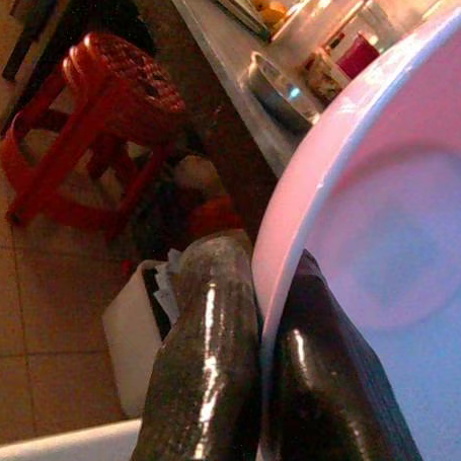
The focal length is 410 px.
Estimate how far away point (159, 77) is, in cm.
100.9
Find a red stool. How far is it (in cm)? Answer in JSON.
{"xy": [129, 100], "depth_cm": 86.8}
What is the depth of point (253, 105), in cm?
48.8
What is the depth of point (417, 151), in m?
0.119
